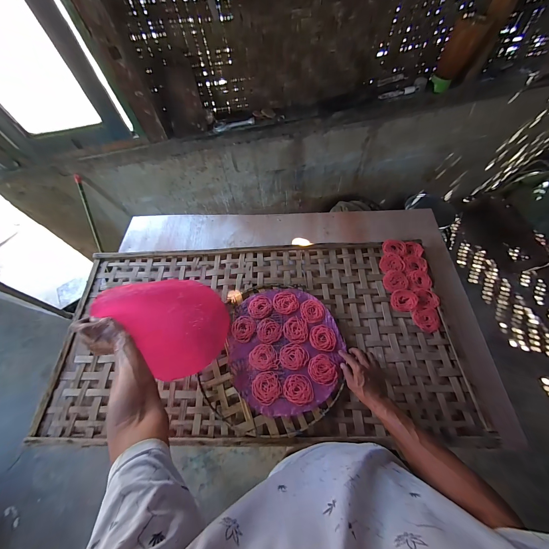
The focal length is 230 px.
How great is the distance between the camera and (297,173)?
1.31m

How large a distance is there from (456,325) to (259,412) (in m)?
0.59

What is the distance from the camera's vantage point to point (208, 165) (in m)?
1.19

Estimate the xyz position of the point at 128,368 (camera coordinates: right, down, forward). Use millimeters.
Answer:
(-266, 171, 427)

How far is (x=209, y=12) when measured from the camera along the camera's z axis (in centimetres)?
81.1

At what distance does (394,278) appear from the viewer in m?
0.75

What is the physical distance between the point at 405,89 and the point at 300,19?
565mm

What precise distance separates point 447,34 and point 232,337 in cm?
146.0

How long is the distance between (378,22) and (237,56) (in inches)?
21.97

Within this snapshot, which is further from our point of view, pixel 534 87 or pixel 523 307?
pixel 523 307

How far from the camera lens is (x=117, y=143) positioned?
3.399 ft

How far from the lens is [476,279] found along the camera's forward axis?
144.1 cm

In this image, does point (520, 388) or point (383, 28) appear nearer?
point (383, 28)

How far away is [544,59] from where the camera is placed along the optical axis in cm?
103.2

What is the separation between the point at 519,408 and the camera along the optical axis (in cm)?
110.4

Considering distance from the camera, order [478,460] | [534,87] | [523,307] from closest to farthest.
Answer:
[478,460]
[534,87]
[523,307]

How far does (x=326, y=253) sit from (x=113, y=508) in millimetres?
745

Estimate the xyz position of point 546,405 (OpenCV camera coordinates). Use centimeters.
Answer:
(124.3, 59.9, 107.2)

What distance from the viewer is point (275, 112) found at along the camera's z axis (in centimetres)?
107.6

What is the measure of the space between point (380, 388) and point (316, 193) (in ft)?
3.85

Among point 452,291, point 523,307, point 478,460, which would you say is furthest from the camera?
point 523,307

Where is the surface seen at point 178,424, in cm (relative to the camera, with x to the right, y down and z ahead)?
(-25.3, 39.5, 61.8)

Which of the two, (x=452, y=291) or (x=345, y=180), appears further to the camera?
(x=345, y=180)
